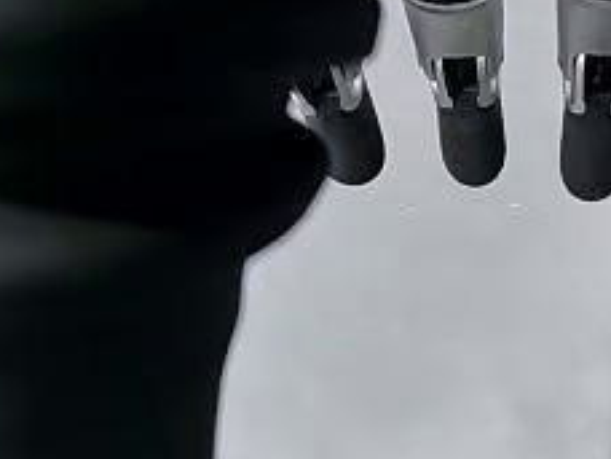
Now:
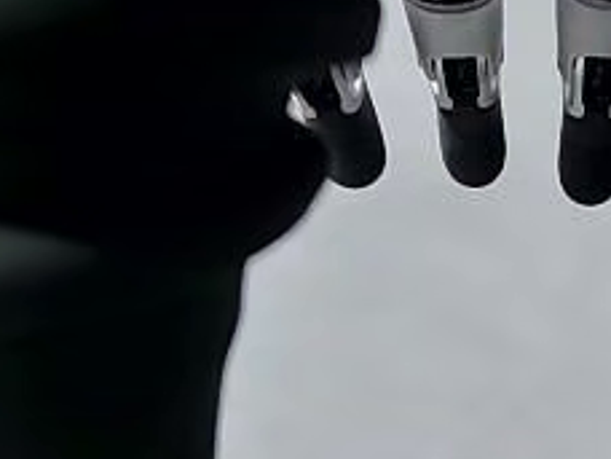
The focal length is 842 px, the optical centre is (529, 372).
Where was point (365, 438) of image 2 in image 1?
hidden
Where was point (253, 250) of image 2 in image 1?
on the gripper
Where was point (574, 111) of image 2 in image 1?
on the gripper
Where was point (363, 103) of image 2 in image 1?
on the gripper
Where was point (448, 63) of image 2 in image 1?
on the gripper
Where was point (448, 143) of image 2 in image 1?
on the gripper
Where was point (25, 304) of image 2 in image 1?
on the gripper
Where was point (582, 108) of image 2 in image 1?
on the gripper
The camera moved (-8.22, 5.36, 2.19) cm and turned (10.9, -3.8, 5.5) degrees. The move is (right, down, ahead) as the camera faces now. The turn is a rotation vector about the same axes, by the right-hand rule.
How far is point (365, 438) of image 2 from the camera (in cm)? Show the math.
In image 1: hidden, so can't triangulate
Depth ~ 47.4 cm
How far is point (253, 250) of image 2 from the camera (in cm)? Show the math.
In image 1: it moves with the camera, so can't triangulate
Depth ~ 6.4 cm
